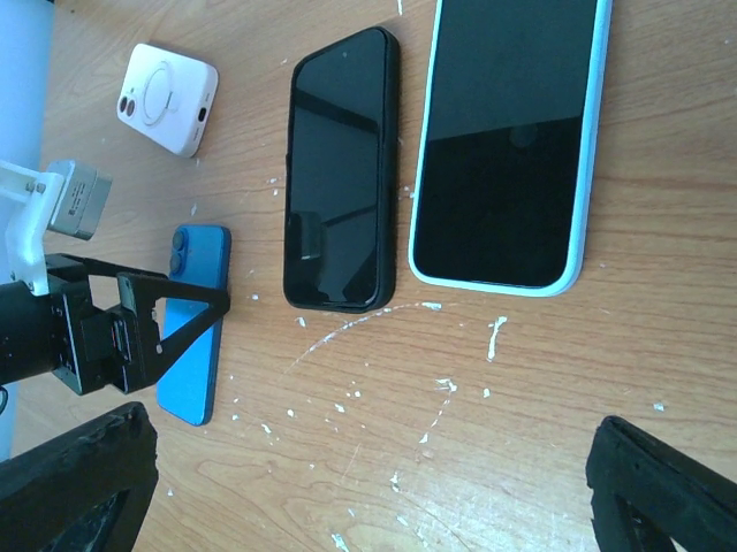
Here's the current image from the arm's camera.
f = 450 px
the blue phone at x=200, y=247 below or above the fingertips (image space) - Above
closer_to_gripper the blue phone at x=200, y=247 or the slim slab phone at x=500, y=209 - The slim slab phone
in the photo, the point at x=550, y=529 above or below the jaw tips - Below
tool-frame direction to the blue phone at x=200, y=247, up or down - Down
